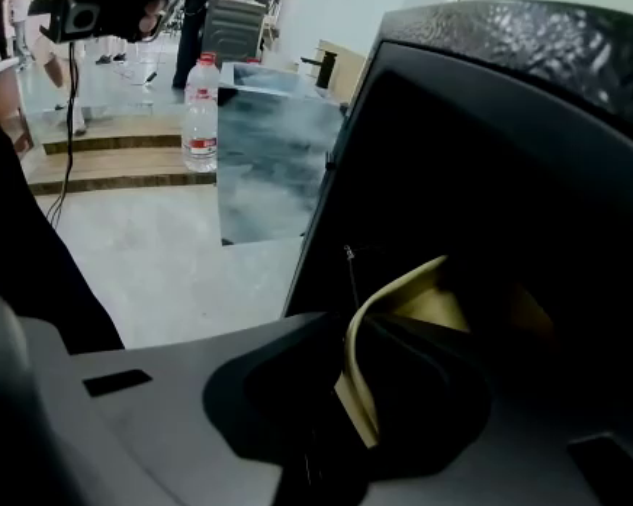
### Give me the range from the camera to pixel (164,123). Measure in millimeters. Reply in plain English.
The camera sees pixel (164,123) at a depth of 1389 millimeters.

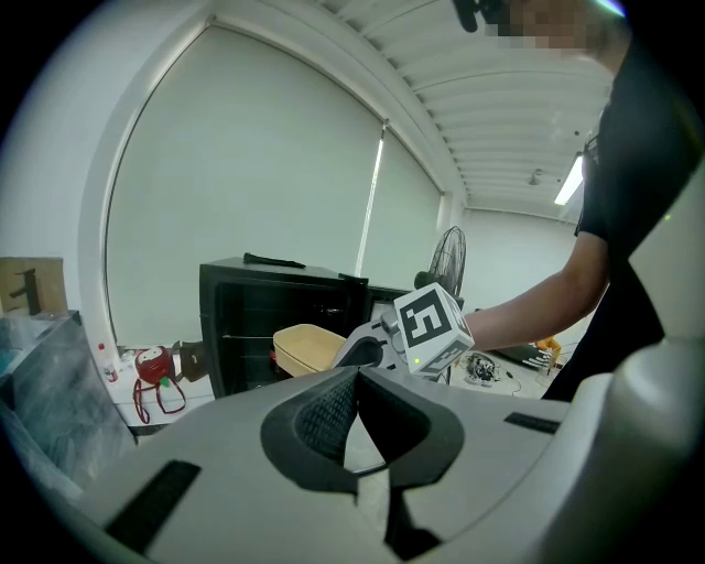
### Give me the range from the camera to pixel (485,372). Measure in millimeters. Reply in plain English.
The camera sees pixel (485,372) at a depth of 1582 millimeters.

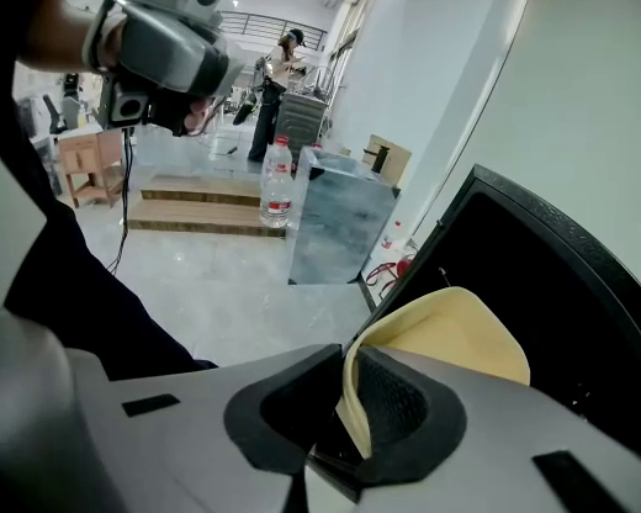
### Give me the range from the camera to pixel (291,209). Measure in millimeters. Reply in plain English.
The camera sees pixel (291,209) at a depth of 1403 millimeters.

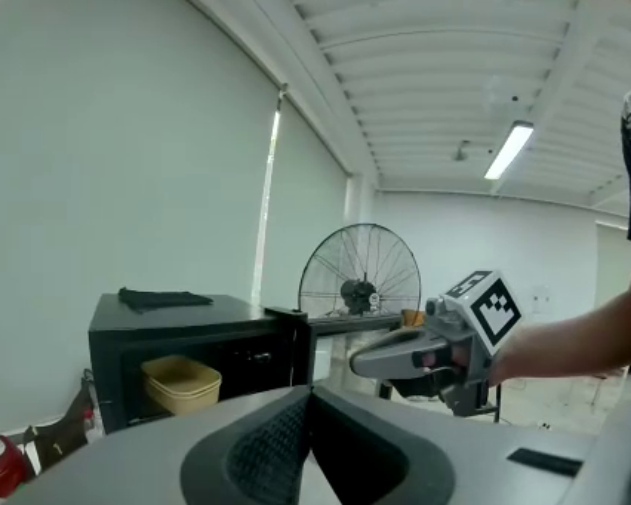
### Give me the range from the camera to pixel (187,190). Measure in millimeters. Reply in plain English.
The camera sees pixel (187,190) at a depth of 1060 millimeters.

